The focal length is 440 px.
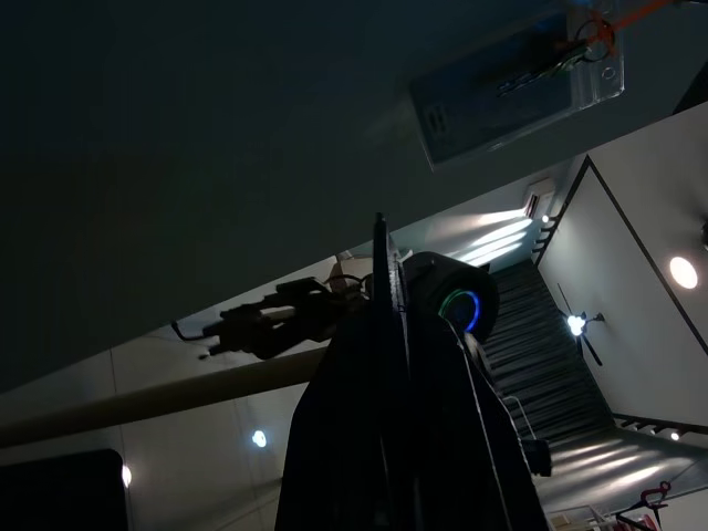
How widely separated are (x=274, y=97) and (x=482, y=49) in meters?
0.110

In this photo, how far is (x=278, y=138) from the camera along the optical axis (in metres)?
0.244

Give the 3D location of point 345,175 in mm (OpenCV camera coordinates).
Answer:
(-7, -63, 297)

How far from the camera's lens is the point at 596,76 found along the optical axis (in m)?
0.241

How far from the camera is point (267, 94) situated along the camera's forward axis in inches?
8.39

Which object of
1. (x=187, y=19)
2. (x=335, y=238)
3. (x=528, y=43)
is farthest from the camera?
(x=335, y=238)

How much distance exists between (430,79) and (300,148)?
8.2cm

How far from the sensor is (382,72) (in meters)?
0.223

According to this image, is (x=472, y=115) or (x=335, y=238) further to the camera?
(x=335, y=238)

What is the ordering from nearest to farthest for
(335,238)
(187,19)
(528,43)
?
(187,19) < (528,43) < (335,238)

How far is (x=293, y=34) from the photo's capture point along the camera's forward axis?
0.188m

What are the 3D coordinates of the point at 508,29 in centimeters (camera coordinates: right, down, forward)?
(7.6, -12.1, 22.1)

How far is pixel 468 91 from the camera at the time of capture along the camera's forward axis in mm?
237

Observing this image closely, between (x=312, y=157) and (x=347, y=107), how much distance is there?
0.138 ft

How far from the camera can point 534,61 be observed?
0.229 metres

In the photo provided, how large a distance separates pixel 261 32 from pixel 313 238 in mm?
201

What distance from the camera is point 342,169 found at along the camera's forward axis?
0.290m

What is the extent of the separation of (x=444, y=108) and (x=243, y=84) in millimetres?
108

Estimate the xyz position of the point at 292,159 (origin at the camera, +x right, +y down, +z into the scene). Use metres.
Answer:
(-0.039, -0.066, 0.265)

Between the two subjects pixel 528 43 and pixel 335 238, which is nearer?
pixel 528 43

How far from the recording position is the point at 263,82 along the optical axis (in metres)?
0.205

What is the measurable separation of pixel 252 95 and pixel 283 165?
0.060 metres

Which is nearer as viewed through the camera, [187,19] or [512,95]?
[187,19]
